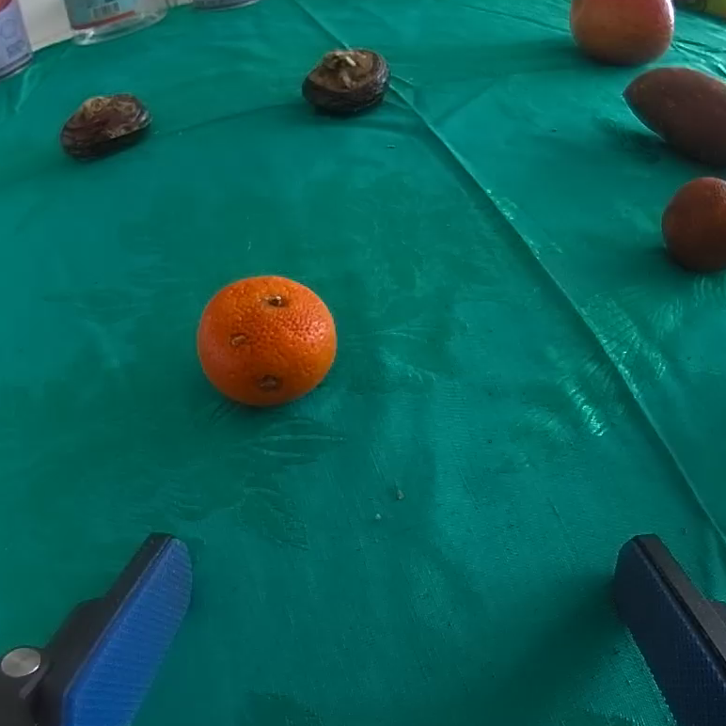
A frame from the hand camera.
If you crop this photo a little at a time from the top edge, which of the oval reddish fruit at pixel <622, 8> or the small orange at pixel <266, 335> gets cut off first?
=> the oval reddish fruit
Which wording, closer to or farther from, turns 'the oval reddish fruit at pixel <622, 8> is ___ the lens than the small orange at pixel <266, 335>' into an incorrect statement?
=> closer to
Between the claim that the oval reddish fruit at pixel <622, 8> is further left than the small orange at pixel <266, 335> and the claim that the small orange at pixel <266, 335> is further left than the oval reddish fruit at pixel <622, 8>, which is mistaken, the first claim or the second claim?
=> the first claim
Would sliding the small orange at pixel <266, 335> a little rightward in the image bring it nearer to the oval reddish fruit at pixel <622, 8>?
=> yes
